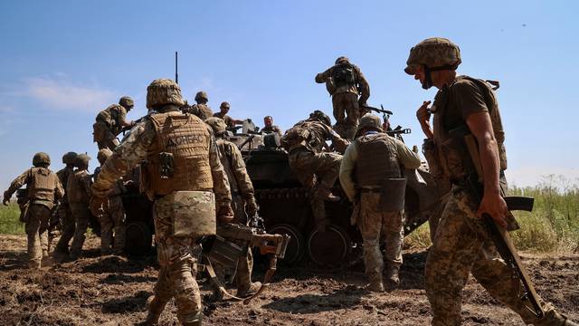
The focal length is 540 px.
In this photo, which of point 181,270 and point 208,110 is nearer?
point 181,270

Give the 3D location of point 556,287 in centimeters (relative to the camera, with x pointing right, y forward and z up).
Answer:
(329, 666, -153)

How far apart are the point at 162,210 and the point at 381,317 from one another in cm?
249

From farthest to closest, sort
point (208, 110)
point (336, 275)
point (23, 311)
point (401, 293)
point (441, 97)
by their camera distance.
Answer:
point (208, 110)
point (336, 275)
point (401, 293)
point (23, 311)
point (441, 97)

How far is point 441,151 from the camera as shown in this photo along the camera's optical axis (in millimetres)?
3574

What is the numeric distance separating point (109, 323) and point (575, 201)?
36.4ft

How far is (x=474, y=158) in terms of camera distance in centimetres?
334

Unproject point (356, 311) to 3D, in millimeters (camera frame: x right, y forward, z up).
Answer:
(715, 5742, -1569)

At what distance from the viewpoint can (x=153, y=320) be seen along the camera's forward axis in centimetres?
497

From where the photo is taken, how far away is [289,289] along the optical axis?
730 centimetres

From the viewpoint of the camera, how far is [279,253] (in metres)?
5.46

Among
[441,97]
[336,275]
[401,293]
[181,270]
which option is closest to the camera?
[441,97]

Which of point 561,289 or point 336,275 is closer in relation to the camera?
point 561,289

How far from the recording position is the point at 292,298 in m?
6.54

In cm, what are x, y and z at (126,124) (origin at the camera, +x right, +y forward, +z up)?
(-359, 1190, 85)

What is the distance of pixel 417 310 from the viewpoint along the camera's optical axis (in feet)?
18.5

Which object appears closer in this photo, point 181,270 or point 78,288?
point 181,270

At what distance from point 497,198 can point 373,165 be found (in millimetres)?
3722

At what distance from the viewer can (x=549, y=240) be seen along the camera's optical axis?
33.6ft

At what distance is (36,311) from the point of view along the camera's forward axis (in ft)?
18.3

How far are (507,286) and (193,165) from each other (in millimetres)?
2571

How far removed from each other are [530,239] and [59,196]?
8.95 meters

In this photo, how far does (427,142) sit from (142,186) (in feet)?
7.82
